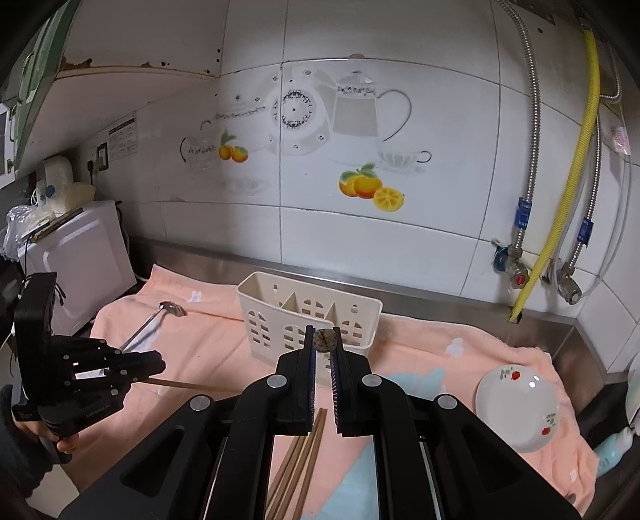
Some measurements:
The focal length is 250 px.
What's the z-distance of pixel (x=341, y=284) from the camera? Reply in plain English.
Looking through the camera, pixel (x=341, y=284) is about 408 millimeters away.
What's the z-distance of pixel (x=503, y=185) from the camera? Reply in plain English.
Looking through the camera, pixel (x=503, y=185) is about 271 millimeters away.
What's the z-distance of pixel (x=305, y=191) from the camera? Reply in plain English.
Looking through the camera, pixel (x=305, y=191) is about 375 millimeters away.
What's the z-distance of pixel (x=364, y=468) from the camera? Reply in plain English.
Looking through the camera, pixel (x=364, y=468) is about 236 millimeters away.
What's the z-distance of pixel (x=187, y=393) from the camera? Reply in plain English.
Looking through the camera, pixel (x=187, y=393) is about 312 millimeters away.
What's the z-distance of pixel (x=355, y=149) from the camera? Reply in plain English.
Looking through the camera, pixel (x=355, y=149) is about 320 millimeters away.
Camera distance of pixel (x=444, y=147)? Reply in plain English.
Along the camera's viewing axis, pixel (x=444, y=147) is 279 millimeters out.
Pixel (x=355, y=149) and pixel (x=364, y=468): distance? Reply in plain English.
Straight-line distance, pixel (x=355, y=149) to pixel (x=364, y=468): 435 millimeters.
